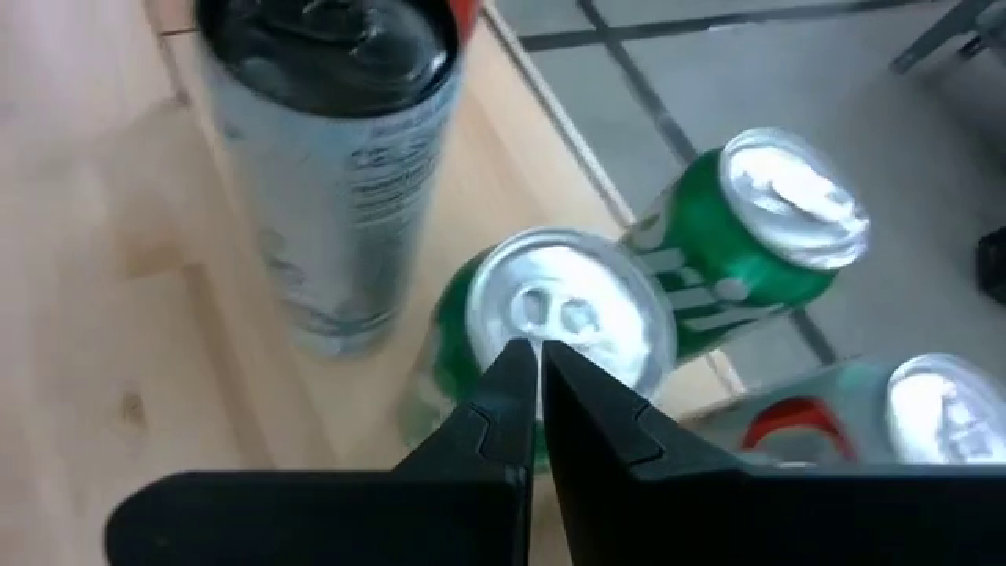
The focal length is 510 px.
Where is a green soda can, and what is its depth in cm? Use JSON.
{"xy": [748, 235], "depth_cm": 16.1}
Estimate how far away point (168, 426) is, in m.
0.242
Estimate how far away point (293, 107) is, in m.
0.096
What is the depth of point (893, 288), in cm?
160.5
